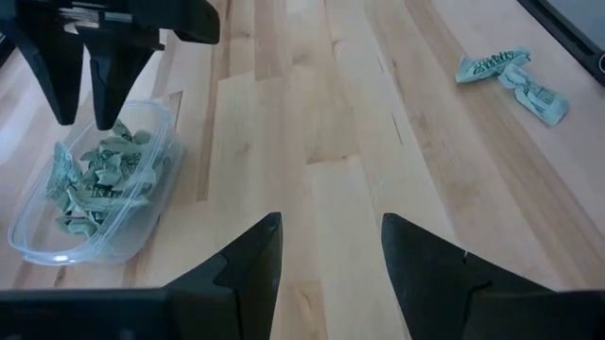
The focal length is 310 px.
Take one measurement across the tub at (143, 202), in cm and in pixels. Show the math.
Real size ≈ 15.5 cm
Edges: (59, 265), (146, 100)
Apparent size = √((146 - 59)² + (265 - 100)²) = 187 px
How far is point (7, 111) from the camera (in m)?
0.42
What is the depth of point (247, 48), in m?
0.36
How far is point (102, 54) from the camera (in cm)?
20.2
